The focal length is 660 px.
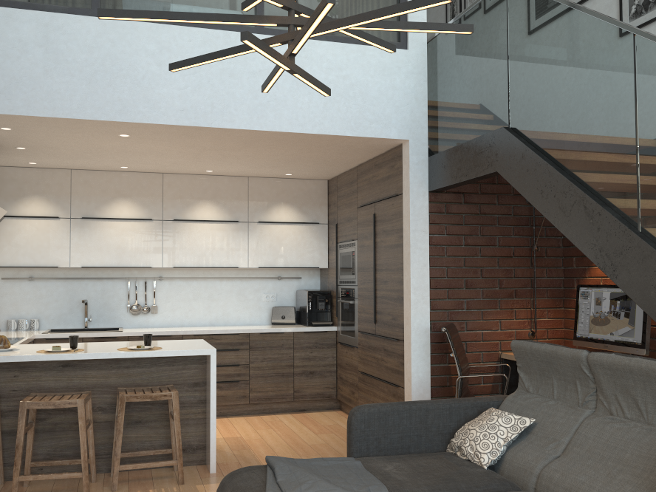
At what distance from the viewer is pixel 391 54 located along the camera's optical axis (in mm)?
5041

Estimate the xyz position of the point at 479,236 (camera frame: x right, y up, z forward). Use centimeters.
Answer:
(120, 7, 519)

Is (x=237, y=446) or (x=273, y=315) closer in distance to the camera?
(x=237, y=446)

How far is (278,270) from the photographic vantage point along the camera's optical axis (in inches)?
281

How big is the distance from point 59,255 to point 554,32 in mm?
4740

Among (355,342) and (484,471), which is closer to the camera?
(484,471)

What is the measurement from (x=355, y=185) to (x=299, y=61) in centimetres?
166

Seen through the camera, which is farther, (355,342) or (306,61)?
(355,342)

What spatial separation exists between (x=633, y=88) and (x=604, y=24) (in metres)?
0.41

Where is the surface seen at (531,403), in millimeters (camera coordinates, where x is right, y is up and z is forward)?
(1076, -834, 3472)

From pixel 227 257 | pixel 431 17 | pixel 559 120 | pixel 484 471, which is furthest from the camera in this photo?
pixel 431 17

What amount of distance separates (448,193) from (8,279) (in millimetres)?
4263

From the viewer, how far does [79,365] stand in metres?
4.46

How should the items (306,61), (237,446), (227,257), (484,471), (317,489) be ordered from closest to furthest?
(317,489)
(484,471)
(306,61)
(237,446)
(227,257)

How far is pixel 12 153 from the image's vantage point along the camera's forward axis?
5.48 meters

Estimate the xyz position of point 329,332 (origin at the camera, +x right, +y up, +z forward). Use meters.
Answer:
(0.02, -0.89, 6.67)

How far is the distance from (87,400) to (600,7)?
463 cm

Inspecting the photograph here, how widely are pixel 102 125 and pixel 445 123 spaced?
97.4 inches

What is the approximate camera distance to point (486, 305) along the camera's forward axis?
5.18 metres

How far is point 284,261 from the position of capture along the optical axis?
684 centimetres

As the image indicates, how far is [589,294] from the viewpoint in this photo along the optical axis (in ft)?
16.0

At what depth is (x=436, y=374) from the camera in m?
5.02

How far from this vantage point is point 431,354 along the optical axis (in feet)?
16.5
